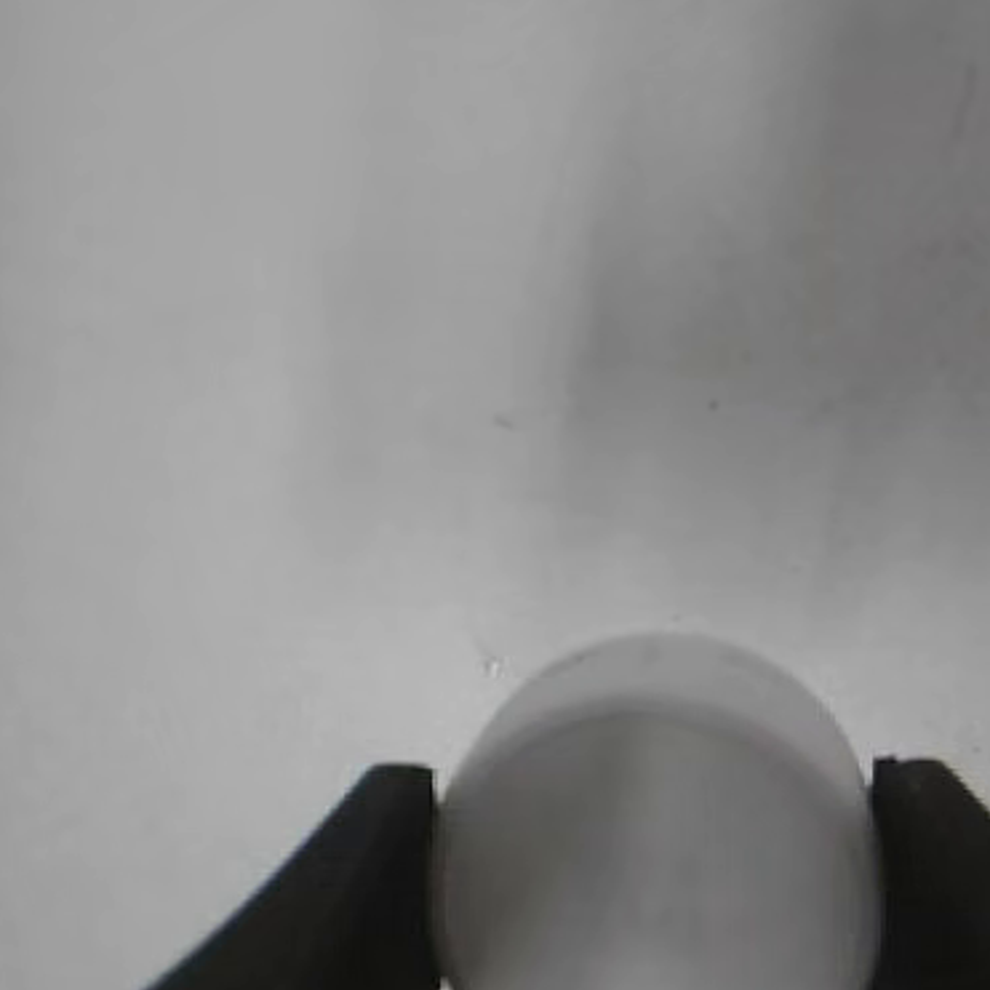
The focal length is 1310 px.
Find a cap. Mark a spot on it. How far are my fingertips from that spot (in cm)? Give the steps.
Where the fingertips would meet: at (656, 861), depth ≈ 12.1 cm
Cap: at (655, 873), depth ≈ 10.0 cm
Ahead = object depth - fingertip depth = 10.0 - 12.1 = -2.1 cm
Right of the fingertips ≈ 0.0 cm
Down from the fingertips ≈ -0.4 cm
Total distance = sqrt(ahead^2 + right^2 + down^2) = sqrt((-2.1)^2 + 0.0^2 + (-0.4)^2) = 2.1 cm
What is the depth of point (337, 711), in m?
0.168
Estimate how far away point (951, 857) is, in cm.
9.7
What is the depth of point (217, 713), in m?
0.170
